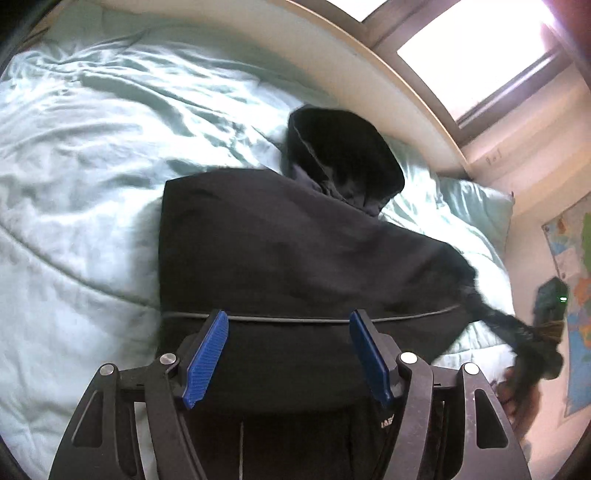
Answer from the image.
Q1. From this vantage point, how far off is the point at (372, 376)? Tell me briefly.
A1. About 2.9 inches.

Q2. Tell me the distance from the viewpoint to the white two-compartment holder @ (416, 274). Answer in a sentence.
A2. The camera can't see the white two-compartment holder from here.

Q3. which of the point at (378, 182) and the pillow does the camera see from farther away
Answer in a sentence.
A3. The pillow, it's more distant.

Q4. Distance of the curved beige headboard @ (369, 63) from the lens? Answer in a sentence.
A4. It's roughly 17.7 inches from the lens.

